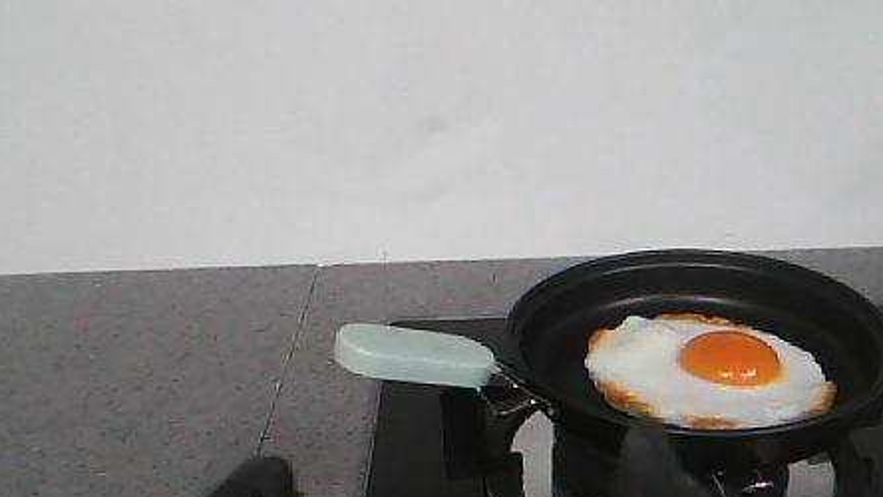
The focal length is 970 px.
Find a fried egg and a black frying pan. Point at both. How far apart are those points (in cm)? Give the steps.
Fried egg: at (710, 372), depth ~ 42.2 cm
Black frying pan: at (631, 297), depth ~ 49.7 cm
Difference across the image ~ 4.0 cm
Depth difference = 49.7 - 42.2 = 7.5 cm
Distance = sqrt(difference across the image**2 + depth difference**2) = sqrt(4.0**2 + 7.5**2) = 8.5 cm
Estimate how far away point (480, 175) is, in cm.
69.6
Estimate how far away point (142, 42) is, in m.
0.646
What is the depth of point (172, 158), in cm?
68.4
